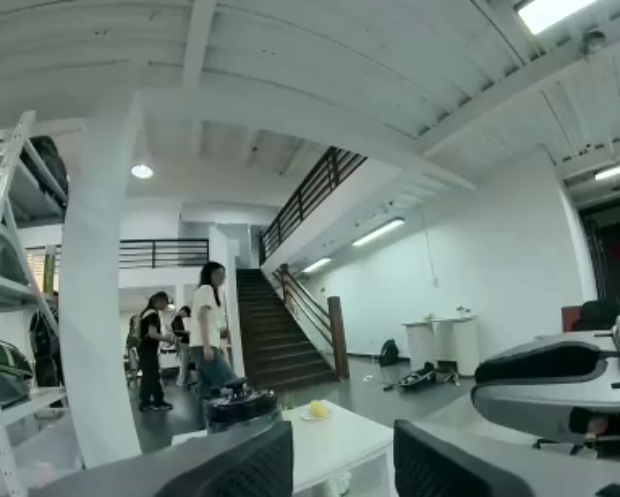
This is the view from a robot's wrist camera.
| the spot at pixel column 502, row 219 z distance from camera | 255.1 cm |
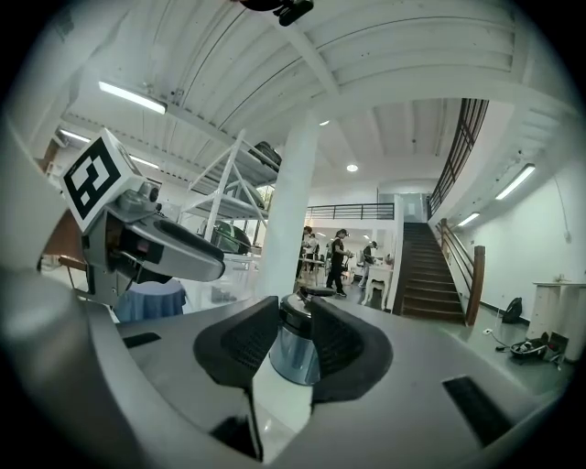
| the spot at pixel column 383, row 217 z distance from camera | 595.1 cm |
